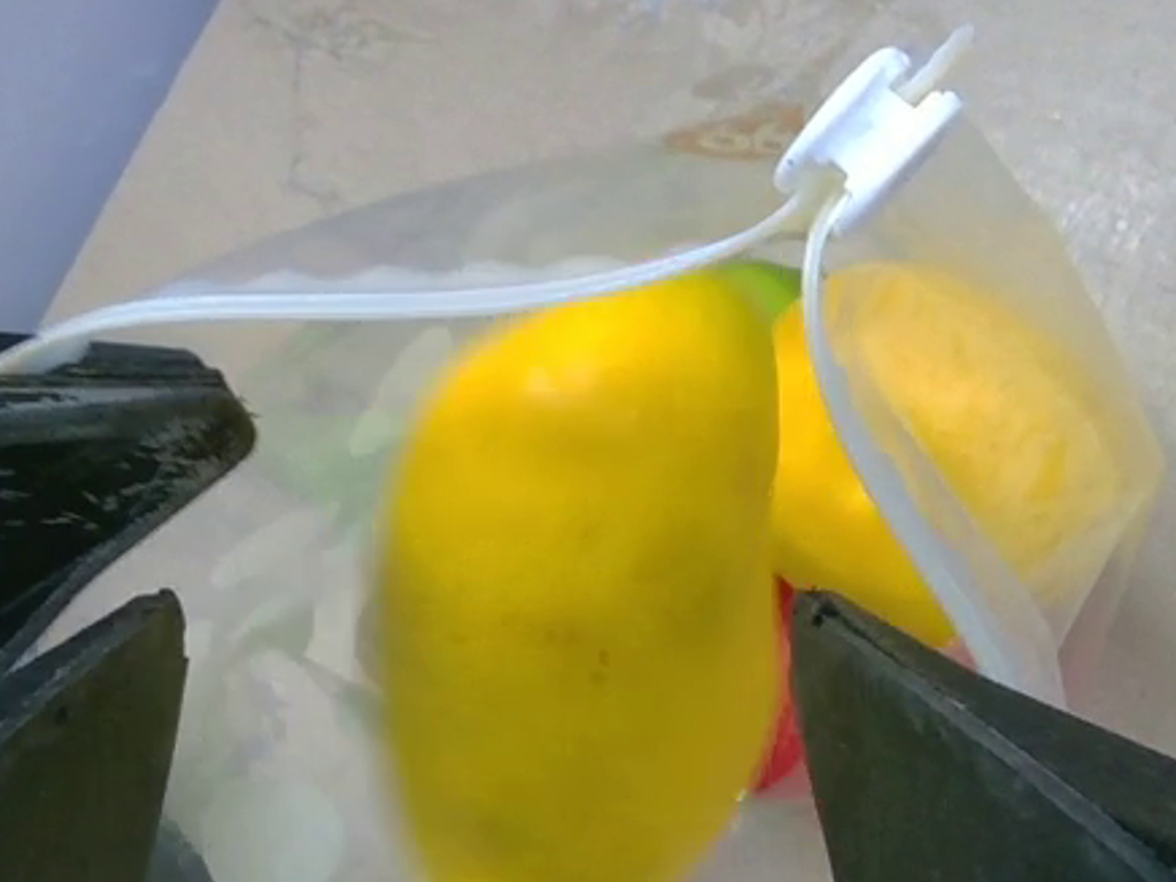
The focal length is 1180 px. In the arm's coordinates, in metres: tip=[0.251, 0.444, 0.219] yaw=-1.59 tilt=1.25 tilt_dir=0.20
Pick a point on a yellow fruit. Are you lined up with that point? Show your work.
Yellow fruit: at (983, 384)
Spot straight below the gripper: (915, 756)
Offset right in the picture: about 0.051 m
Offset up in the picture: about 0.049 m
Picture right, in the arm's axes = (cos(yaw), sin(yaw)) = (cos(-1.59), sin(-1.59)) = (-0.019, -1.000)
Picture up, in the arm's axes = (-sin(yaw), cos(yaw)) = (1.000, -0.019)
Move = offset right * picture right + offset up * picture up = 0.051 * (-0.019, -1.000) + 0.049 * (1.000, -0.019) = (0.048, -0.052) m
Goal = tip + move = (0.251, 0.444) + (0.048, -0.052) = (0.299, 0.392) m
Length of the move = sqrt(0.048^2 + (-0.052)^2) = 0.071 m
Lined up (within 0.02 m)? 0.071 >= 0.02, so no
